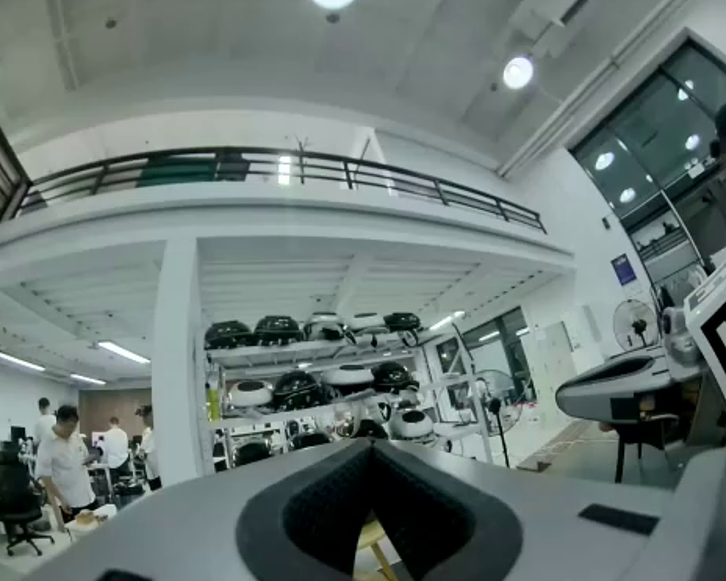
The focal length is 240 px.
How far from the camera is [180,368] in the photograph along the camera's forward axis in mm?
1084

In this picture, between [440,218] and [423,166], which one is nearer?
[440,218]

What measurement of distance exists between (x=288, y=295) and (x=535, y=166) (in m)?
5.413

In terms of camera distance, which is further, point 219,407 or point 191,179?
point 191,179

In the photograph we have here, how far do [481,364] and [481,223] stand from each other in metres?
4.360

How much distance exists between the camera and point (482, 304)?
5208 mm

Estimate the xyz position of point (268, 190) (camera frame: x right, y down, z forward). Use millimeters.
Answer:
(-718, -779, 1718)

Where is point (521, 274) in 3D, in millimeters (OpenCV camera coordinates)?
(3027, -369, 4060)

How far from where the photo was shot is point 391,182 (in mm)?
2808

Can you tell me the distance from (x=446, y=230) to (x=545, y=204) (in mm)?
3411

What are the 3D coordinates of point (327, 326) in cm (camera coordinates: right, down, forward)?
(-23.3, 23.5, 153.9)

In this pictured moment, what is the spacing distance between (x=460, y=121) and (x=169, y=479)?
617.0cm

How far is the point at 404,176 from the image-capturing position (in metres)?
2.929

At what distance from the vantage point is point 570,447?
76.14 inches

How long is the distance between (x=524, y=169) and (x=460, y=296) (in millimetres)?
3255

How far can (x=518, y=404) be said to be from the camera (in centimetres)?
399.3

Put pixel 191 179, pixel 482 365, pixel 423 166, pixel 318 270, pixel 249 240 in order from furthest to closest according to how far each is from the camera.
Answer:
pixel 482 365 → pixel 423 166 → pixel 318 270 → pixel 191 179 → pixel 249 240

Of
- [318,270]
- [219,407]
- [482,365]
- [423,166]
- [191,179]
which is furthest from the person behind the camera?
[482,365]

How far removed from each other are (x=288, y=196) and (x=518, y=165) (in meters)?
5.016

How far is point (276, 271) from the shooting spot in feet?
8.258

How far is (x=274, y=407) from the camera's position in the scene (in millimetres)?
1352

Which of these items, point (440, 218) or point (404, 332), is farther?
point (440, 218)

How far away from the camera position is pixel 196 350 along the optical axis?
1.238 metres
